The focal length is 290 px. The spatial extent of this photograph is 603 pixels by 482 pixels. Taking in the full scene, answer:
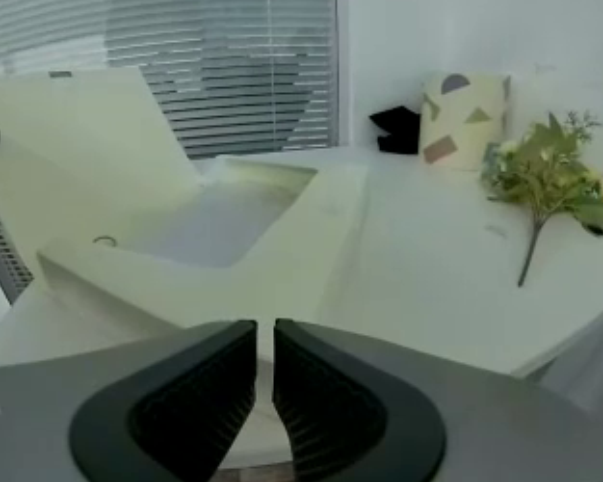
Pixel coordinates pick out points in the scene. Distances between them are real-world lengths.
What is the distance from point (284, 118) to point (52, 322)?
61.5 centimetres

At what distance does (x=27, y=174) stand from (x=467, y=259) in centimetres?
48.2

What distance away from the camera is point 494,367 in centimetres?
19.0

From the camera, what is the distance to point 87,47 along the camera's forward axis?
1.474ft

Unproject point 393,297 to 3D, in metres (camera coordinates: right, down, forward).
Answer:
(0.082, 0.051, 0.259)

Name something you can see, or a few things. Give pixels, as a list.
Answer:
- folder (224,218)

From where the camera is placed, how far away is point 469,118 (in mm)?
473

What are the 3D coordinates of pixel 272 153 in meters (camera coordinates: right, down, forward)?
(-0.069, -0.215, 0.688)

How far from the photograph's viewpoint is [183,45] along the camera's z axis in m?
0.511

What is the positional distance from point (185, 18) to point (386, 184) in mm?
548

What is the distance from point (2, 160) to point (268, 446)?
35.6 cm

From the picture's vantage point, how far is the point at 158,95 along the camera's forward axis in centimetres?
55.5

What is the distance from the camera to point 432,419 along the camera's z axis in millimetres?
57

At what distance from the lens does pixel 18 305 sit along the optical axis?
8.26 inches

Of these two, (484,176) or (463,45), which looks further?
(463,45)

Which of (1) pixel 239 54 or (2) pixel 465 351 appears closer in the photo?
(2) pixel 465 351

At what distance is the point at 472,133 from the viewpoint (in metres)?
0.485
